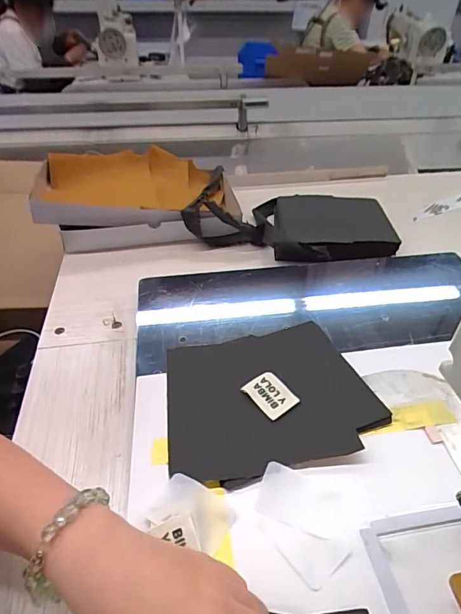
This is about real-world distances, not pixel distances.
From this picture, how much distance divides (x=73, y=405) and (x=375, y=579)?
11.98 inches

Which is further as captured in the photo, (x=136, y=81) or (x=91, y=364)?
(x=136, y=81)

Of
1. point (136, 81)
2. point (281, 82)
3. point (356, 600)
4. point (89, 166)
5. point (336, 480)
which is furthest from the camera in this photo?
point (281, 82)

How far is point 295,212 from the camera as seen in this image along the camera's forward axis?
2.408 ft

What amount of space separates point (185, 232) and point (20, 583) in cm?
46.4

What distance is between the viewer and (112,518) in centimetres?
25.7

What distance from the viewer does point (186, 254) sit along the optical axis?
0.623 meters

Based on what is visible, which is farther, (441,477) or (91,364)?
(91,364)

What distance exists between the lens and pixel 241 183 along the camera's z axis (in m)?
0.808

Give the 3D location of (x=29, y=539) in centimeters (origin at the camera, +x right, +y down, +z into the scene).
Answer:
(-12.1, 14.0, 24.6)

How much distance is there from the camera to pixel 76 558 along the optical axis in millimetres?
229

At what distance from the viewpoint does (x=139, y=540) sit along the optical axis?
0.815 feet

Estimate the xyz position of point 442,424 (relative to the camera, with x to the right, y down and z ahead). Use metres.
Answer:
(0.194, 0.108, 0.376)

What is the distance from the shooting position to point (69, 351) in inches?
18.41

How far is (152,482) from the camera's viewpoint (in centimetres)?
32.9

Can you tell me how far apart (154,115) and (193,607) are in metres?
1.076

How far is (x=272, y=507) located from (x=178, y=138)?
40.69 inches

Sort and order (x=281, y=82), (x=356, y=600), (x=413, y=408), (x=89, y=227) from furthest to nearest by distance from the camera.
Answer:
(x=281, y=82) > (x=89, y=227) > (x=413, y=408) > (x=356, y=600)

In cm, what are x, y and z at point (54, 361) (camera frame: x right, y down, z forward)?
(-19.7, 6.1, 46.0)

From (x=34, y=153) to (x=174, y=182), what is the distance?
0.481 m

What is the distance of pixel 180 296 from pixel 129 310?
6.7 centimetres

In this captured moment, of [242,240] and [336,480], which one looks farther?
[242,240]

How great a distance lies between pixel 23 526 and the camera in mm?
250
